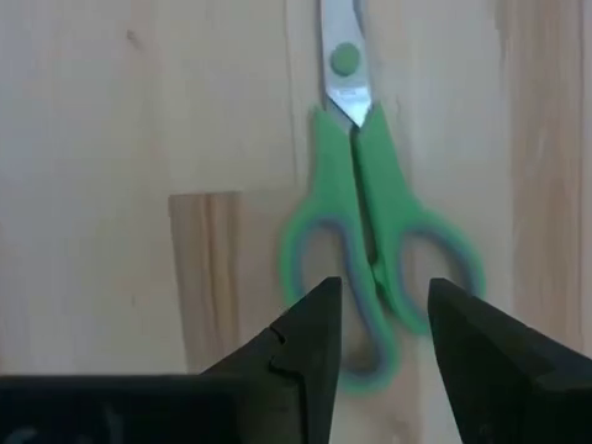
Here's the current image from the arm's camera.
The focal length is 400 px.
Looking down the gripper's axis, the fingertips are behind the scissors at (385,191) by 49 mm.
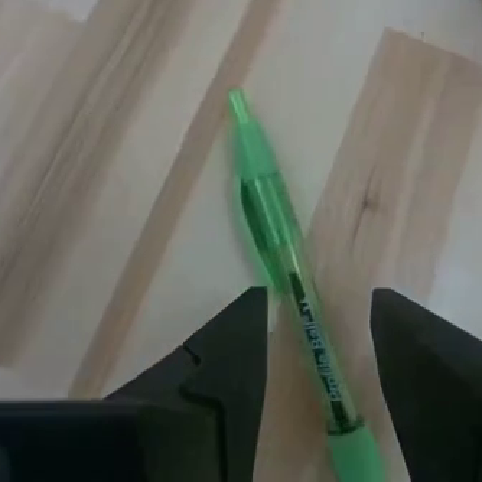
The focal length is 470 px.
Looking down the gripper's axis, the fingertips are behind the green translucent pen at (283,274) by 20 mm.
